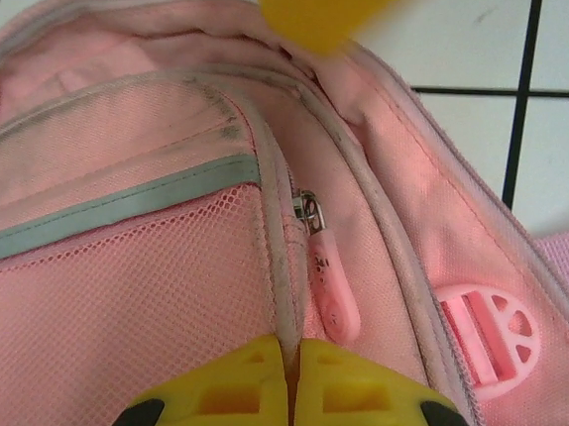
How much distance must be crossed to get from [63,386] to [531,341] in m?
0.14

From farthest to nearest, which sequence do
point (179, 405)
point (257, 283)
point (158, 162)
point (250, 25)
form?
point (250, 25) → point (158, 162) → point (257, 283) → point (179, 405)

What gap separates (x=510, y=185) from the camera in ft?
0.50

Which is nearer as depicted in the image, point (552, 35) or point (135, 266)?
point (135, 266)

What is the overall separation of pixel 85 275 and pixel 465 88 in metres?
0.17

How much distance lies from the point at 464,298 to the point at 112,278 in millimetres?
108

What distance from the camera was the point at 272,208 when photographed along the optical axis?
10.6 cm

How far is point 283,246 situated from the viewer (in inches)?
4.03

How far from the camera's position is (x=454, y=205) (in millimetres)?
123

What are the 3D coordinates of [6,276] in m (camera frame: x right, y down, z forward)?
(-0.093, 0.021, 0.129)

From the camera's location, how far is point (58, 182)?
13.7 centimetres

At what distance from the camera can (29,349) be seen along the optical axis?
0.12 metres

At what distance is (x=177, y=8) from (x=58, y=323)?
0.409 ft

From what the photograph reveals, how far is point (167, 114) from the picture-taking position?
0.429 feet

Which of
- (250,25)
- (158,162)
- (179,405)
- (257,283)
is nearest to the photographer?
(179,405)

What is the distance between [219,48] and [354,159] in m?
0.08

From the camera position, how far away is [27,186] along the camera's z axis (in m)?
0.14

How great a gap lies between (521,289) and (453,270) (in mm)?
20

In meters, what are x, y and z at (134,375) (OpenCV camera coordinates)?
(-0.041, 0.045, 0.106)

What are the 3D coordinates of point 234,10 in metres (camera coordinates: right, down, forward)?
(-0.019, -0.077, 0.149)

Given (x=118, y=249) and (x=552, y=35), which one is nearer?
(x=118, y=249)

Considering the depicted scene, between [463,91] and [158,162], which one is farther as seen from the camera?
[463,91]

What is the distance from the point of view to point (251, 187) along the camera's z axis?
11.0 centimetres
